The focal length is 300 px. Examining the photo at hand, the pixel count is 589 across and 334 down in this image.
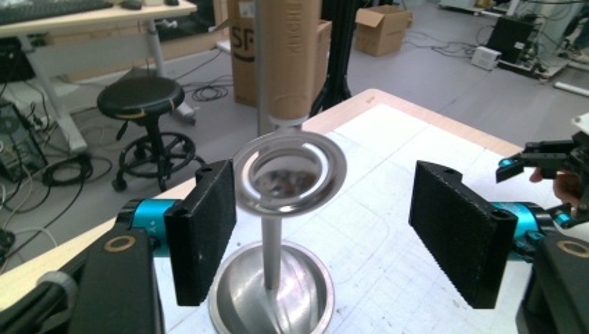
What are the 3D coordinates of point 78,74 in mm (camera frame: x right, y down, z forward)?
(-1505, -644, 2081)

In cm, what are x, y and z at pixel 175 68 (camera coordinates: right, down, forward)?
(-94.7, -78.1, 239.1)

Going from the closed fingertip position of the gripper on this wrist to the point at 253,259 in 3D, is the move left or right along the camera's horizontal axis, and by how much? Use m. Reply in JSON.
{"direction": "left", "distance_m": 0.062}

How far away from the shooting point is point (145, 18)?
4.288ft

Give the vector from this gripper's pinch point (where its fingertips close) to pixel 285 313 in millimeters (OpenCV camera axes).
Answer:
(-20, 156, 222)

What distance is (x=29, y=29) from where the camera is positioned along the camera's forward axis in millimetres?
1125

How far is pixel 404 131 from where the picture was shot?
2.167 feet

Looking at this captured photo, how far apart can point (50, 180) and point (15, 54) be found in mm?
963

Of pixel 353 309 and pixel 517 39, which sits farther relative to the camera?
pixel 517 39

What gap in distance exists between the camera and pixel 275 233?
28.3 centimetres

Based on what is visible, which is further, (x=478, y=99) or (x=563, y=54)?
(x=563, y=54)

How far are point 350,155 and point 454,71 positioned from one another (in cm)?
272.5

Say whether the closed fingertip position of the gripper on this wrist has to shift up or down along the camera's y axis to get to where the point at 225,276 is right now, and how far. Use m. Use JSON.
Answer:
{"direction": "down", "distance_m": 0.124}

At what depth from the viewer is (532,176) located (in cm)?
45.8

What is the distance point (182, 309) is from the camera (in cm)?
33.5

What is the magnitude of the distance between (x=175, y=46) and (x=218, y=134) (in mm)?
1274

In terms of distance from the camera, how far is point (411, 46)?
10.705ft

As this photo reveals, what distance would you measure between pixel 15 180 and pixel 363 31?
9.269 feet

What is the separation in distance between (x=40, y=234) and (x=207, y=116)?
1021mm

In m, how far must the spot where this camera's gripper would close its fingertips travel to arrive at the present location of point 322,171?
0.079

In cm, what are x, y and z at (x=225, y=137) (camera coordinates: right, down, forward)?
(-39.1, -17.0, 171.2)

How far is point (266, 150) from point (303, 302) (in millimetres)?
231

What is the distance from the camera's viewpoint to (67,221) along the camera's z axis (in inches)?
47.09

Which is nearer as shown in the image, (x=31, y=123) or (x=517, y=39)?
(x=31, y=123)

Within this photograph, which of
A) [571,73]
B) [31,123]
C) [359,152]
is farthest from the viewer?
[571,73]

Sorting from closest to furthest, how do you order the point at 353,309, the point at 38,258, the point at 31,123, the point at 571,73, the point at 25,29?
1. the point at 353,309
2. the point at 38,258
3. the point at 25,29
4. the point at 31,123
5. the point at 571,73

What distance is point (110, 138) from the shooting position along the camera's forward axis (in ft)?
5.361
